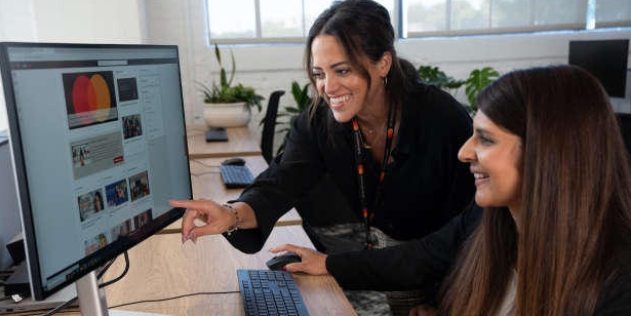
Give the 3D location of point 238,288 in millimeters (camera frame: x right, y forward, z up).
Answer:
(-168, 1139, -285)

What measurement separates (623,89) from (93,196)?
4390 mm

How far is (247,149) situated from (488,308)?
6.33 ft

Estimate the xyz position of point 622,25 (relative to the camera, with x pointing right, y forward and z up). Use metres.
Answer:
(2.65, 4.51, 1.15)

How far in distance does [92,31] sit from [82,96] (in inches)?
115

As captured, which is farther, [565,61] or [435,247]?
[565,61]

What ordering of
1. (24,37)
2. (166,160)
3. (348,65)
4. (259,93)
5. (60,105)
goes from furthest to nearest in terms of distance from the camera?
(259,93), (24,37), (348,65), (166,160), (60,105)

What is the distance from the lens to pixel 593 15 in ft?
14.9

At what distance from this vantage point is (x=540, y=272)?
0.86 m

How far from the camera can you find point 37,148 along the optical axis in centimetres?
70

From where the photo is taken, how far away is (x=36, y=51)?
2.28 feet

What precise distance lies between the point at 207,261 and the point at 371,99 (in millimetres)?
684

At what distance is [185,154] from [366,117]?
2.26 ft

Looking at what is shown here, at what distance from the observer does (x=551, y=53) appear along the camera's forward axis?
14.9 ft

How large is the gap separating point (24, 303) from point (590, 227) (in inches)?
41.3

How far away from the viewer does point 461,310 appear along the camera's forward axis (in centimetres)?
110

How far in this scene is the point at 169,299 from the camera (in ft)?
3.59

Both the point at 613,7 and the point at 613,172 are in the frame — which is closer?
the point at 613,172

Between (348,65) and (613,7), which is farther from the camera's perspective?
(613,7)

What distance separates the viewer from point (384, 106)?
1.60 metres

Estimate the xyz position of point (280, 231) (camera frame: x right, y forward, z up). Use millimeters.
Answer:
(-101, 1507, -211)

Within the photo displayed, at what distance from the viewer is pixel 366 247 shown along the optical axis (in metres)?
1.59

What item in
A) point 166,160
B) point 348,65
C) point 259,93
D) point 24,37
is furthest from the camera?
point 259,93
